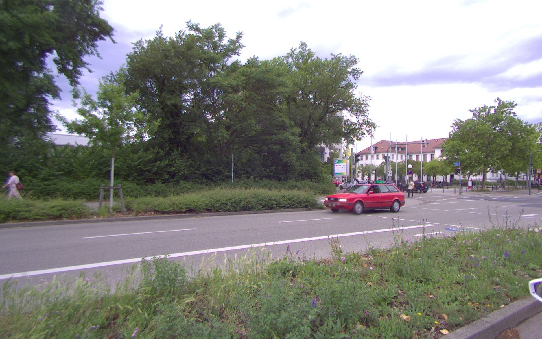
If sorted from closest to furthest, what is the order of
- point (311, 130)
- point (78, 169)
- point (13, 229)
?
1. point (13, 229)
2. point (78, 169)
3. point (311, 130)

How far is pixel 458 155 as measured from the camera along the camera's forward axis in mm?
37839

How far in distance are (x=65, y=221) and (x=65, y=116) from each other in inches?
143

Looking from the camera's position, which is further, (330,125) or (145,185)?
(330,125)

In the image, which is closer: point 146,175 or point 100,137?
point 100,137

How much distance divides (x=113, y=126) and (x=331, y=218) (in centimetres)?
887

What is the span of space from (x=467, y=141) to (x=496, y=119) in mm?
5480

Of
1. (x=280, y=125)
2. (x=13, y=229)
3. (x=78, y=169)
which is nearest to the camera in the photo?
(x=13, y=229)

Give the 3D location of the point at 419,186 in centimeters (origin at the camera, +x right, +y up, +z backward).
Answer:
(1989, -191, -3780)

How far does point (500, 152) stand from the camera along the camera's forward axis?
41.1m

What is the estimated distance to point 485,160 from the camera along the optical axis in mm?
38041

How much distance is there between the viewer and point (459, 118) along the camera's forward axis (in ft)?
137

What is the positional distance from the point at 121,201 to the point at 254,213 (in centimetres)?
536

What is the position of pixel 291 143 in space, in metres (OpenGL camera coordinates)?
(1.65, 2.34, -24.51)

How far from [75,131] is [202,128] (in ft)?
28.2

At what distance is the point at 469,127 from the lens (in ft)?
141

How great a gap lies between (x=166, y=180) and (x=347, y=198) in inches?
475

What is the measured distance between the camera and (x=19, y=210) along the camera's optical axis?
9125 mm

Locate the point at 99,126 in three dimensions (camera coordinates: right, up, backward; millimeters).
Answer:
(-6184, 1539, -9896)

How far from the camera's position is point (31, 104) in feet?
101

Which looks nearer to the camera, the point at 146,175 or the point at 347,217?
the point at 347,217

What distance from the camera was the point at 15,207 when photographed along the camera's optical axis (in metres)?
9.18

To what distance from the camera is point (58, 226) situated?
864 centimetres
